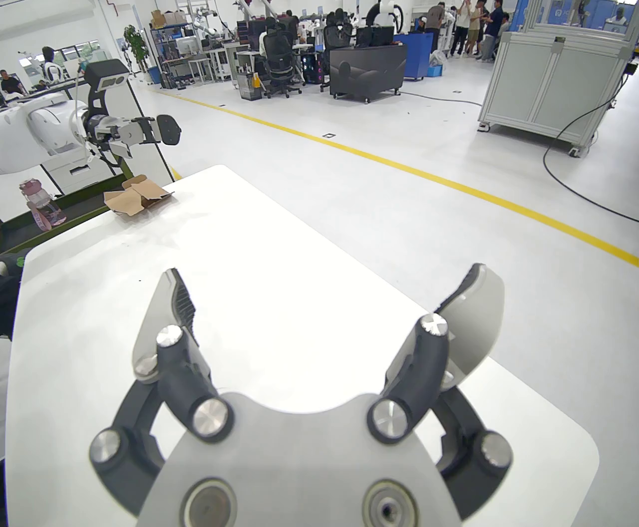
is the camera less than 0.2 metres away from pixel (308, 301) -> Nope
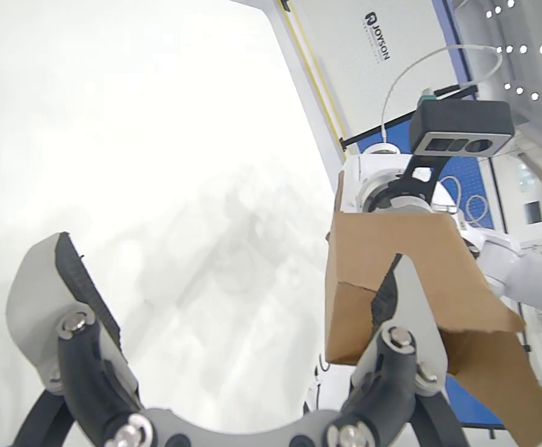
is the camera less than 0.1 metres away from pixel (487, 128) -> Nope
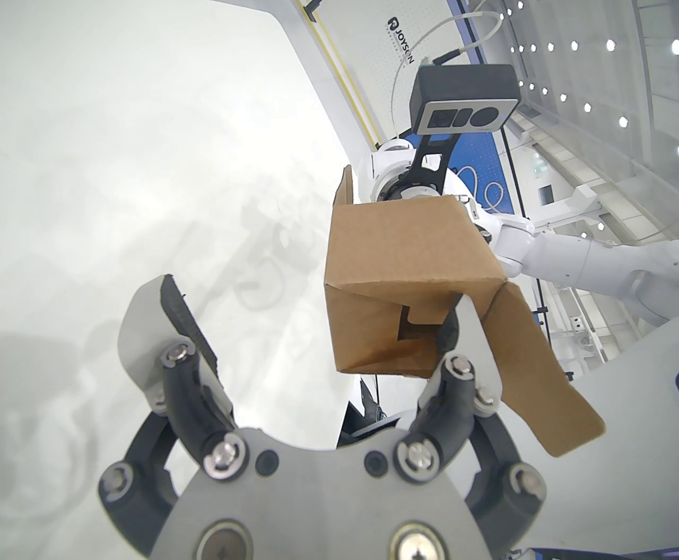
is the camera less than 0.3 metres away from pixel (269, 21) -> Nope
